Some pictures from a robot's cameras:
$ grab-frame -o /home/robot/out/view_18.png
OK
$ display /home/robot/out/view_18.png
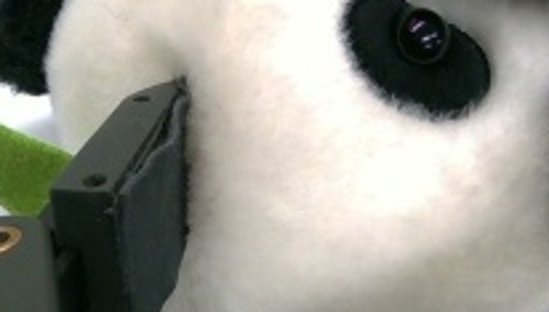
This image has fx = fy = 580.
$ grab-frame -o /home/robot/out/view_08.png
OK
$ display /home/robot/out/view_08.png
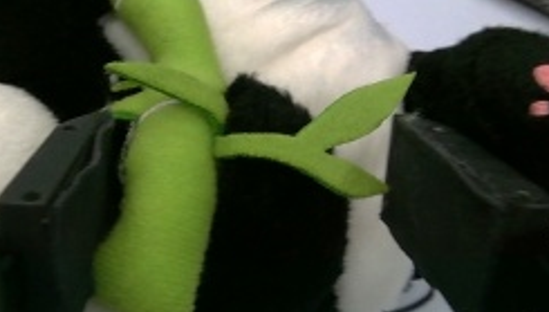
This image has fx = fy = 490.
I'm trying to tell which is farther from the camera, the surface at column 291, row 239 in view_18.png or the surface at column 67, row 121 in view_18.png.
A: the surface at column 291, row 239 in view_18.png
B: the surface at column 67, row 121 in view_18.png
B
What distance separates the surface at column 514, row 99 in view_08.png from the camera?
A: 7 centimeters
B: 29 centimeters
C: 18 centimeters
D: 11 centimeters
D
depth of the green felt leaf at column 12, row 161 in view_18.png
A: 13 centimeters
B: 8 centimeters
A
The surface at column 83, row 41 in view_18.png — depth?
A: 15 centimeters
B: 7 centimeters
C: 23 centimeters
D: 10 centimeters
D
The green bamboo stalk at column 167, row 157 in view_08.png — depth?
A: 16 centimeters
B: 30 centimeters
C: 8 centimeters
C
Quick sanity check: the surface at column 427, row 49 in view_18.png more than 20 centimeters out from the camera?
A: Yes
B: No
B
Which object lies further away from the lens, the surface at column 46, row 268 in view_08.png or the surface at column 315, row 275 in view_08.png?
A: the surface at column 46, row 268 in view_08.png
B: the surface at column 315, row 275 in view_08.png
B
